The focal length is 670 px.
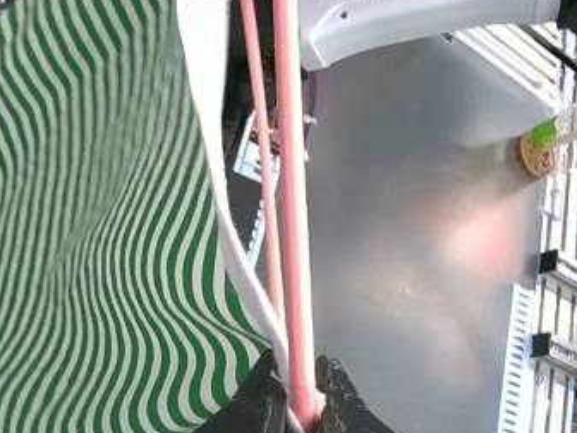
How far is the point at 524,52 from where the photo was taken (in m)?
0.936

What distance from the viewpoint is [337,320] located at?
2.142ft

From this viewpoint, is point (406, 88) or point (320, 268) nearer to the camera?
point (320, 268)

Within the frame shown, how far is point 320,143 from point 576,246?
415mm

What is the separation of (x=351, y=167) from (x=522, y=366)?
315 millimetres

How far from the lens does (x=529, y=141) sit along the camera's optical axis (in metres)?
0.849

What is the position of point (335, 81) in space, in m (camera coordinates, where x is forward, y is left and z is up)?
(0.737, -0.052, 0.145)

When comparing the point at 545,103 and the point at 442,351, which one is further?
the point at 545,103

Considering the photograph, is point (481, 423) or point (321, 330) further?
point (481, 423)

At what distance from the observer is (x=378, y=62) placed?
2.558 feet

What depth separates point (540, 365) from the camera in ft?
2.572

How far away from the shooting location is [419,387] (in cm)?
68.3

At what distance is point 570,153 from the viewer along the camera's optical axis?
2.692ft

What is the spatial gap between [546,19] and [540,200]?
434mm

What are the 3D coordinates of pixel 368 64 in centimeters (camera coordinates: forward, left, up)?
(76.9, -9.1, 17.1)

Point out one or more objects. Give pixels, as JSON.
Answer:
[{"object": "striped cloth", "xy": [23, 246]}, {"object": "pink wire", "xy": [285, 110]}]

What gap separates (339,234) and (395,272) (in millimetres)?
79

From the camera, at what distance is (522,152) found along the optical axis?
0.859m
